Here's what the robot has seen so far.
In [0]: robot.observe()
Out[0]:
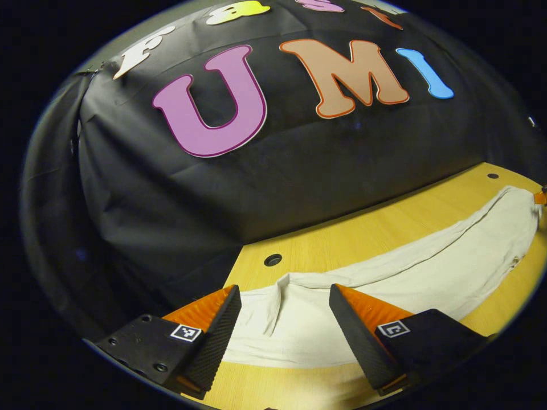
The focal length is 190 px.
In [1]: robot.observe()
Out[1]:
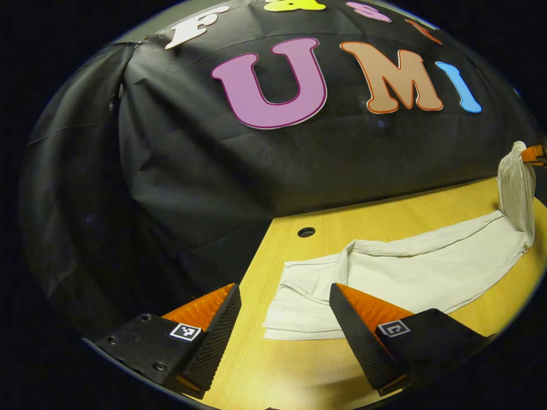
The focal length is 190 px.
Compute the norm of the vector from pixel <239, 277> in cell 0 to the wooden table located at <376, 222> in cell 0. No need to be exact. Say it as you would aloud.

Forty-one centimetres

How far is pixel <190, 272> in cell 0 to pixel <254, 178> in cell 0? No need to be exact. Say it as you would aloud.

Forty-four centimetres

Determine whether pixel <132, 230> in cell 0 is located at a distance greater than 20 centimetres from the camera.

Yes

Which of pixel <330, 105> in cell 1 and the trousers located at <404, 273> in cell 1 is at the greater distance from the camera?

Pixel <330, 105> in cell 1

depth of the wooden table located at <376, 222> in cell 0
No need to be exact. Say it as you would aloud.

Forty-four centimetres

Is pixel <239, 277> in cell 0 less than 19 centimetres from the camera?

No

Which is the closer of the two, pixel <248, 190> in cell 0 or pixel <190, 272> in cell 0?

Pixel <248, 190> in cell 0

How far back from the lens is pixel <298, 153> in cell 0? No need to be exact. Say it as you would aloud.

Forty-three centimetres

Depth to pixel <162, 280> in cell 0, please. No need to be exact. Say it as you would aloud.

Fifty-four centimetres

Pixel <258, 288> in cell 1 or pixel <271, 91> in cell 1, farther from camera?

Pixel <271, 91> in cell 1

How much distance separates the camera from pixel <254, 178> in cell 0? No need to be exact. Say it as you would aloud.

Forty-six centimetres

